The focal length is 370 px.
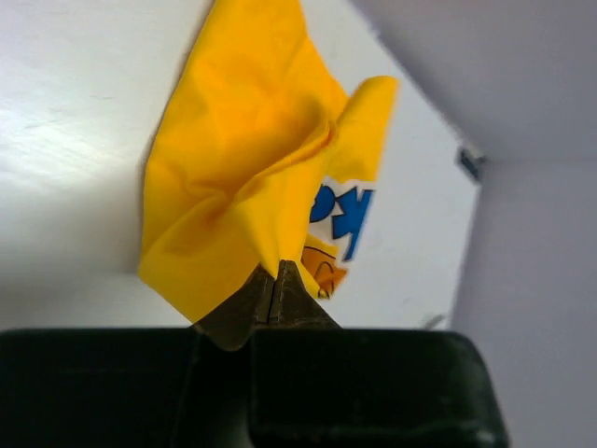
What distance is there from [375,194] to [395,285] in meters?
0.134

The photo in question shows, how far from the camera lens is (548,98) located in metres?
0.514

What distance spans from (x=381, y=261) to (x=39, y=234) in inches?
14.80

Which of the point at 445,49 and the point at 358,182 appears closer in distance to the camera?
the point at 358,182

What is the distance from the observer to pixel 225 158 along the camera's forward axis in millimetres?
298

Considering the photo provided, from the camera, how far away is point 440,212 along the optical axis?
0.573m

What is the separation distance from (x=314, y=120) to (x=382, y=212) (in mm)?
173

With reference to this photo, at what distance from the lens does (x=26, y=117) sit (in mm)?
225

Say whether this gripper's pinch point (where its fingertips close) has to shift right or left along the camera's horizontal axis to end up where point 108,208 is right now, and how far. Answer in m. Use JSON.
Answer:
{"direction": "left", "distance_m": 0.125}

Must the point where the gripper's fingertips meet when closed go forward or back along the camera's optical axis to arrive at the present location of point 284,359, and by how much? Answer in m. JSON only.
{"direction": "back", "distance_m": 0.117}

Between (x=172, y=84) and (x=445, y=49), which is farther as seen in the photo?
(x=445, y=49)

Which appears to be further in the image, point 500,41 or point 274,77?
point 500,41

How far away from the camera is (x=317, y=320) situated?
0.275 feet

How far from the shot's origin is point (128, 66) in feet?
0.854

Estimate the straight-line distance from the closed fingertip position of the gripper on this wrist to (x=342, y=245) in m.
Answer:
0.281

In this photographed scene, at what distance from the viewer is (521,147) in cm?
66.6

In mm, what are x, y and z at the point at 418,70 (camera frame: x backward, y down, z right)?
(-529, -229, 185)

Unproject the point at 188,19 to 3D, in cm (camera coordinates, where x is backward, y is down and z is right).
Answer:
(-28.6, -16.4, -8.1)

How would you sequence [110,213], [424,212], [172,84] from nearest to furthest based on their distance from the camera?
[110,213]
[172,84]
[424,212]

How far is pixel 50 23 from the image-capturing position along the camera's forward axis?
0.229m

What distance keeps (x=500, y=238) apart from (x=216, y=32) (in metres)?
0.633

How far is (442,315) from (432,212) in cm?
17.7

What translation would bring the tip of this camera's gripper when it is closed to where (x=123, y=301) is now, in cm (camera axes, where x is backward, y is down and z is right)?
(-12.2, 3.9, -12.0)

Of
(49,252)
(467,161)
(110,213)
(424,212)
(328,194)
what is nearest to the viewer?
(49,252)

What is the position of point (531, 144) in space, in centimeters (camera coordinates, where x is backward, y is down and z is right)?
(-64.7, -14.9, 42.8)

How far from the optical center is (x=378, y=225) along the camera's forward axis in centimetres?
46.8

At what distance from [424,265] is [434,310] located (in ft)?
0.280
